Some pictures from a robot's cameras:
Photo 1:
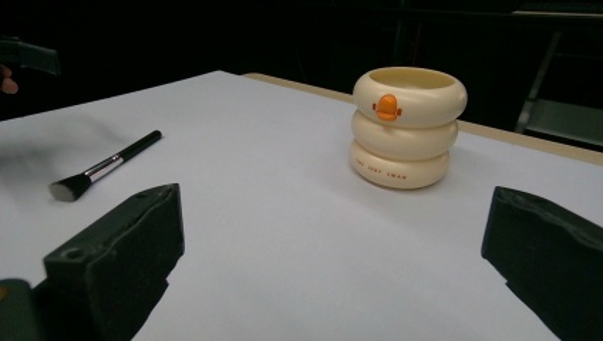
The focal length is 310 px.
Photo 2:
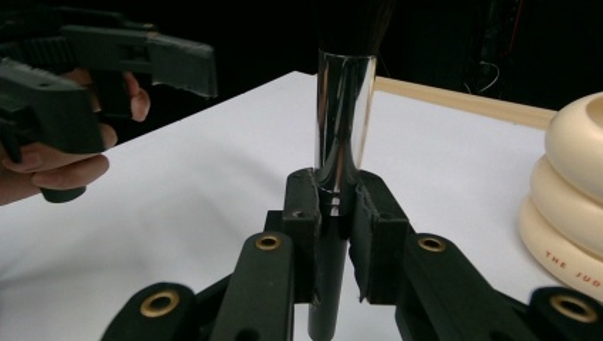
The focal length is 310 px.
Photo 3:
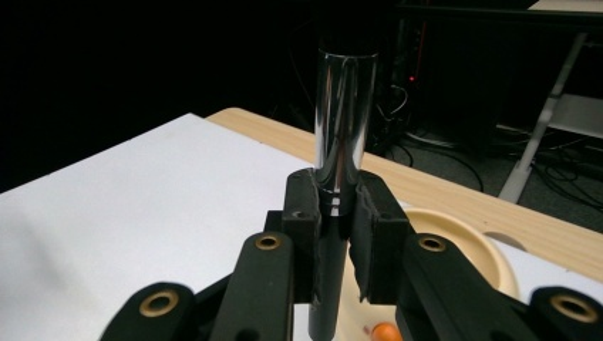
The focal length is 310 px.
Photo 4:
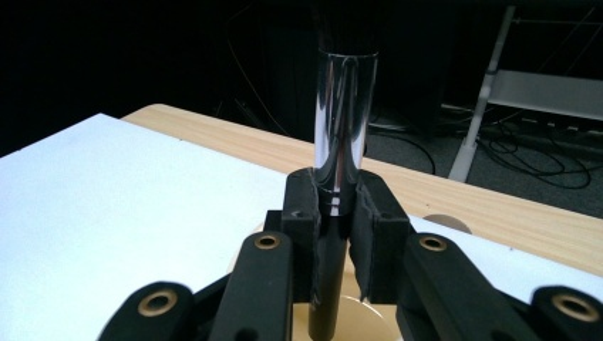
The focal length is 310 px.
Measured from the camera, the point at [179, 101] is 1138 mm away.
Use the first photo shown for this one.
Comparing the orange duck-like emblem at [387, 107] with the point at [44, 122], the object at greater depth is the point at [44, 122].
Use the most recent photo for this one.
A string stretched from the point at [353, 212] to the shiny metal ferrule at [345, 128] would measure 28 mm.
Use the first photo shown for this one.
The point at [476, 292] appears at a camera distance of 202 mm.
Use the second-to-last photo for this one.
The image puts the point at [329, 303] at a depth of 103 mm.
